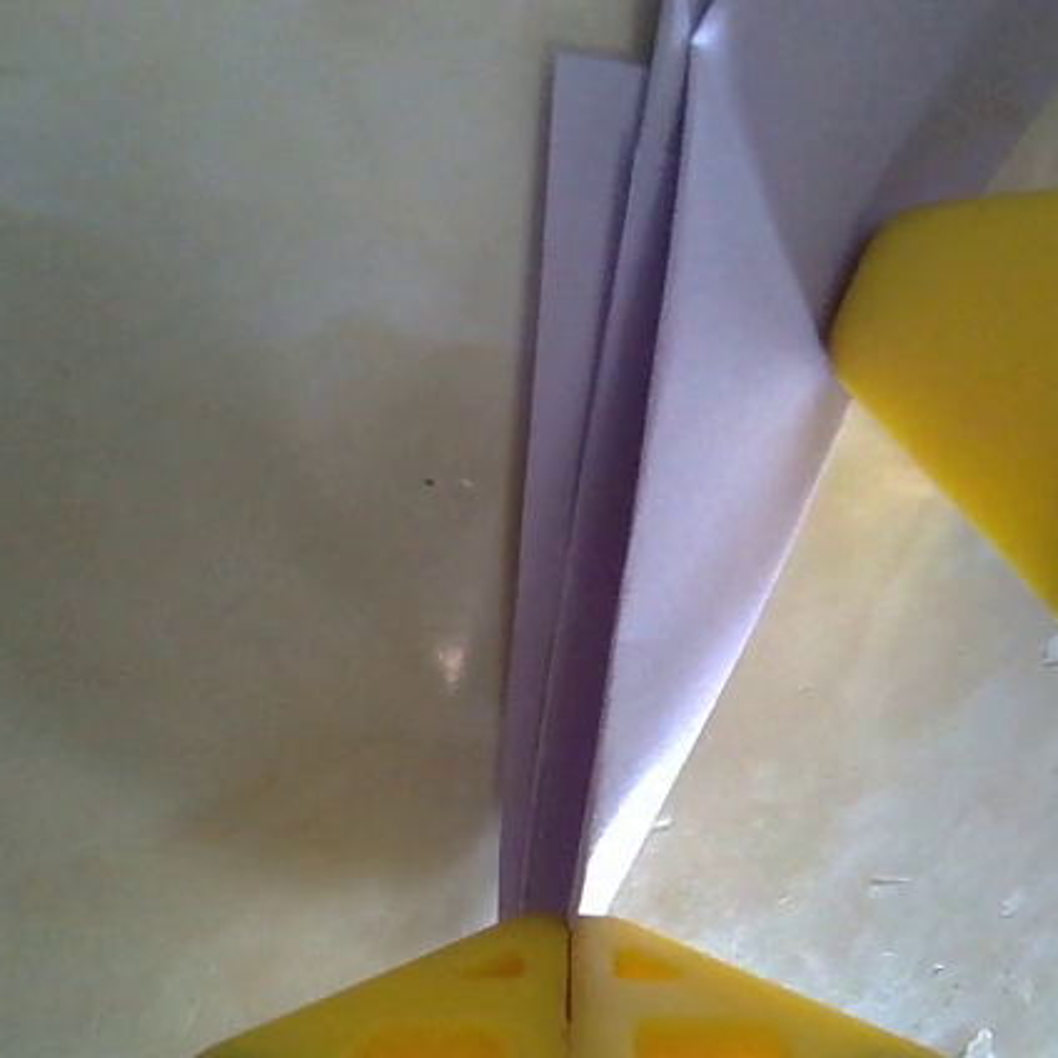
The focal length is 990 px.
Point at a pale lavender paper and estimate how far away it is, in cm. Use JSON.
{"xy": [597, 93], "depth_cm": 7.0}
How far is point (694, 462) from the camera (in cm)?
8.7
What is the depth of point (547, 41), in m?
0.067
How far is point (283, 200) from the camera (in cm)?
6.1
